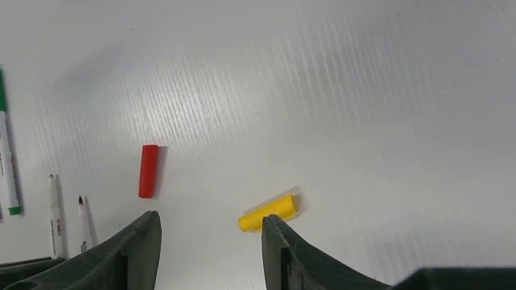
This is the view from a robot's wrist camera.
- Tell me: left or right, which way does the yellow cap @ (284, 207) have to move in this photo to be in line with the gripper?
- Left
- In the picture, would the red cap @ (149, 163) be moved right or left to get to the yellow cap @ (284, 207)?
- Right
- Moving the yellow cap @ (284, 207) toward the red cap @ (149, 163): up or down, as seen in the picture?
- Up
